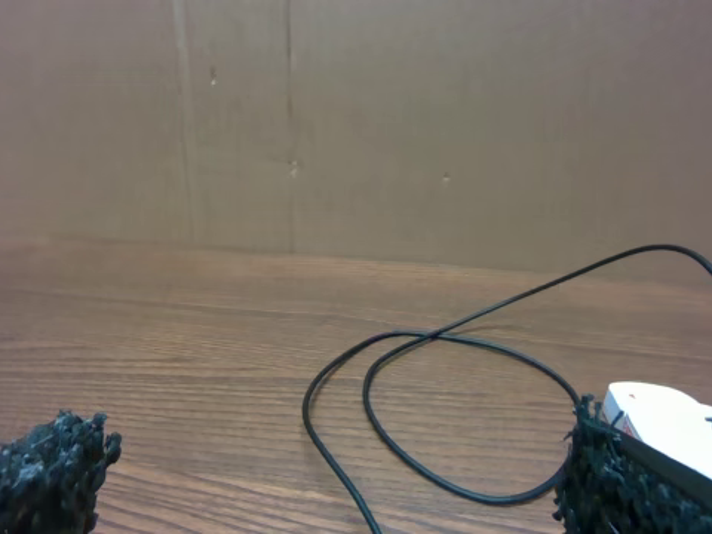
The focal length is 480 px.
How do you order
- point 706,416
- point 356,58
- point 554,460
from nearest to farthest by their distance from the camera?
point 706,416, point 554,460, point 356,58

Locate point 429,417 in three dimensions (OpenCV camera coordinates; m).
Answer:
(0.057, 0.117, 0.375)

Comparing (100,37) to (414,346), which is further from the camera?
(100,37)

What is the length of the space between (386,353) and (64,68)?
55.8 cm

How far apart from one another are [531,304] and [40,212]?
2.293 ft

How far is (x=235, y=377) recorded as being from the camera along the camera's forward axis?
41.4 centimetres

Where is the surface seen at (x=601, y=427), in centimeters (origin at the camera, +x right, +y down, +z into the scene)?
(4.4, 2.9, 8.7)

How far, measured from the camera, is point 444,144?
58.0 cm

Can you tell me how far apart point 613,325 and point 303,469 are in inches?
14.11

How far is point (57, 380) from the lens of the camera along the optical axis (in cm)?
40.5

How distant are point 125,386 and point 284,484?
0.176 metres

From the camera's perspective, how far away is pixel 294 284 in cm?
57.6

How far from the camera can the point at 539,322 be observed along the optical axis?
0.507 meters

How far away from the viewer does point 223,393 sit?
395 millimetres

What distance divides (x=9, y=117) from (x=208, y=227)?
31.8 cm

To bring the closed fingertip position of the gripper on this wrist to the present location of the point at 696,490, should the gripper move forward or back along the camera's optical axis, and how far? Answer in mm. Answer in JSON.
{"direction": "back", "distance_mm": 29}

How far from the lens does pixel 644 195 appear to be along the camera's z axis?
56.9cm

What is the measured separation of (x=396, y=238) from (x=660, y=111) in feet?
1.069

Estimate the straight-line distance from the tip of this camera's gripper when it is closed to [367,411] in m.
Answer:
0.292

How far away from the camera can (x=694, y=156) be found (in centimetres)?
54.4

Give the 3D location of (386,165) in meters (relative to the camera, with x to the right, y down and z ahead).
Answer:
(0.037, -0.126, 0.600)

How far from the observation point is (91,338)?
462 mm

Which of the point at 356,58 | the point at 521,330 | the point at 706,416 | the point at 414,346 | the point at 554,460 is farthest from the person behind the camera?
the point at 356,58

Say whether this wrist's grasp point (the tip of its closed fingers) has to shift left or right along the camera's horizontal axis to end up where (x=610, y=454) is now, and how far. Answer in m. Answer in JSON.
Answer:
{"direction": "right", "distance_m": 0.047}

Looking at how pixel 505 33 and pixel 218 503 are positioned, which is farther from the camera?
pixel 505 33

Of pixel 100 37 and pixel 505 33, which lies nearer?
pixel 505 33

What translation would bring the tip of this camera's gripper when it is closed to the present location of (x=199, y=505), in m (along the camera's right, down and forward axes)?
(-0.095, 0.115, 0.203)
